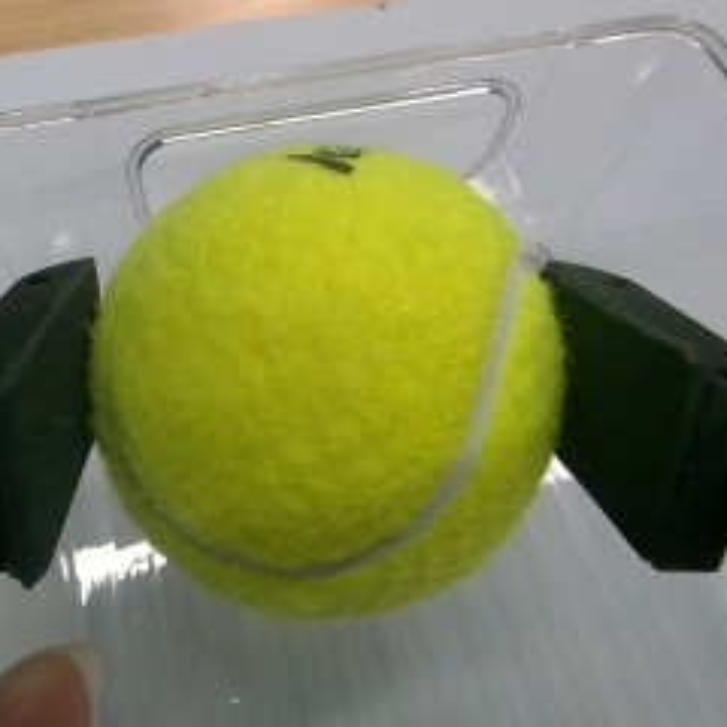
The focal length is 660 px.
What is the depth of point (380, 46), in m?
0.236
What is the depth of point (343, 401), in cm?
6.0
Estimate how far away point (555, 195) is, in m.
0.206
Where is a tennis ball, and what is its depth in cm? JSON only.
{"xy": [325, 340], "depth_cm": 6.0}
